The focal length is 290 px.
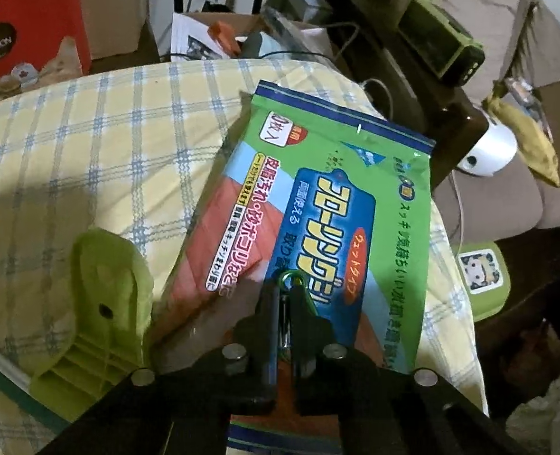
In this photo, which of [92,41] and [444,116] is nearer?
[444,116]

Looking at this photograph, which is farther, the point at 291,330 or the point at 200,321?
the point at 200,321

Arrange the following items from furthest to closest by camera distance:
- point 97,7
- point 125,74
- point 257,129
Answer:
point 97,7 > point 125,74 > point 257,129

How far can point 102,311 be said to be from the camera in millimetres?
94

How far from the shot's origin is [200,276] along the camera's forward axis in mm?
130

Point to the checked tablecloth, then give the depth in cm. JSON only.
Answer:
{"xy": [96, 135], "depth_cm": 16.1}

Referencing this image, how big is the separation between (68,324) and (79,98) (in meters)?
0.17

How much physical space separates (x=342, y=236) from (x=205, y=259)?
0.230ft

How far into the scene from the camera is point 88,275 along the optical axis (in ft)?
0.29

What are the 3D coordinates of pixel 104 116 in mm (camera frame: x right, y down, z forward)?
(-125, -78, 169)

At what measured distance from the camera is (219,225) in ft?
0.46

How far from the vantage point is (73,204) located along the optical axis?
0.14 m

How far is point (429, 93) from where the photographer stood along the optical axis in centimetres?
33.8

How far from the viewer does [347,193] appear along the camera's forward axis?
0.533 ft

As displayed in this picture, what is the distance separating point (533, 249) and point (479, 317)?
0.86 m

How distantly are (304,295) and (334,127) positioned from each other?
0.406 feet

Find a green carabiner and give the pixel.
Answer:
(294, 279)

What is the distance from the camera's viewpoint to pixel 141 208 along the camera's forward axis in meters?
0.15

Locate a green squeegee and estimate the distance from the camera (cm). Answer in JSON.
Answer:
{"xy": [104, 317], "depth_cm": 9.5}

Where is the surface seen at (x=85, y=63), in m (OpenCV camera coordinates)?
(-0.352, -0.290, 0.377)
